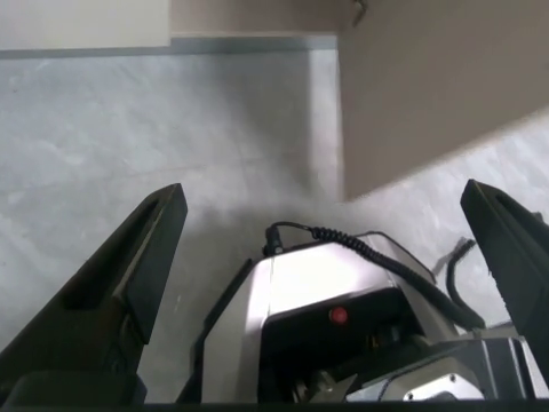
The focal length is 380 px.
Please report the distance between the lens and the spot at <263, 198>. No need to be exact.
0.86m

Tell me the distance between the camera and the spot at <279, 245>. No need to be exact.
0.63m

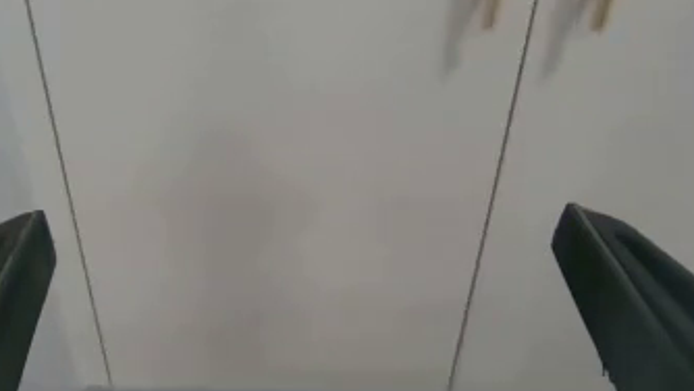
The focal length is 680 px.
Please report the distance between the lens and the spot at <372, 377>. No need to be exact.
0.78m

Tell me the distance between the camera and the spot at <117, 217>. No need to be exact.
0.63m

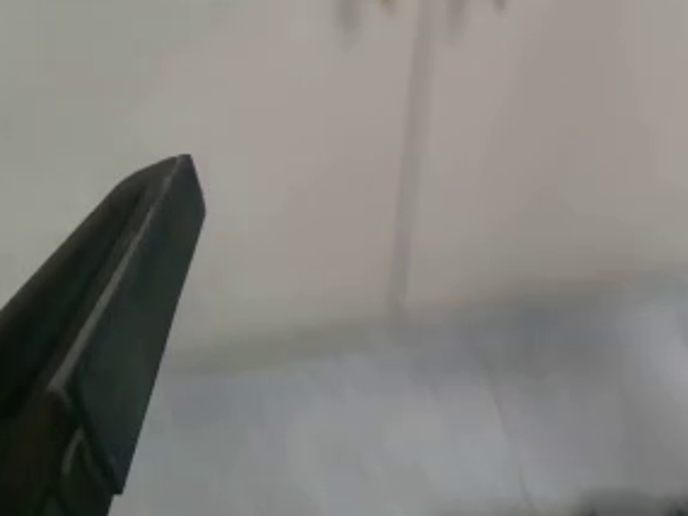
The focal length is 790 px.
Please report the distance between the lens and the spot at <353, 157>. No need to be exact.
0.68m

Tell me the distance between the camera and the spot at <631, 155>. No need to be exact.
0.76m

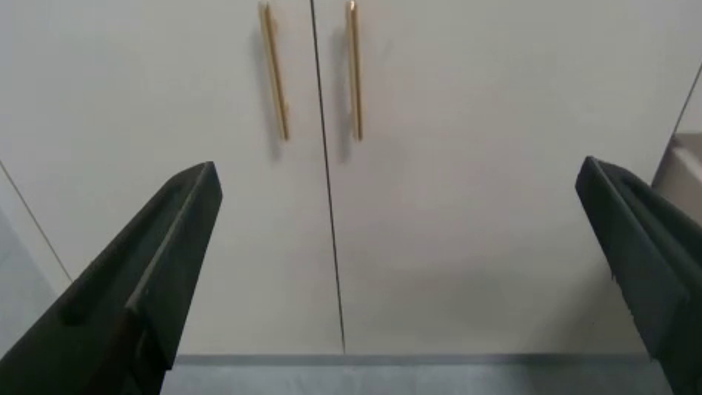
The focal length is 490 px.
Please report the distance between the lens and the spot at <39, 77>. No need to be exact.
0.52m

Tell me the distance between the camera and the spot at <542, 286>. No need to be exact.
0.72m

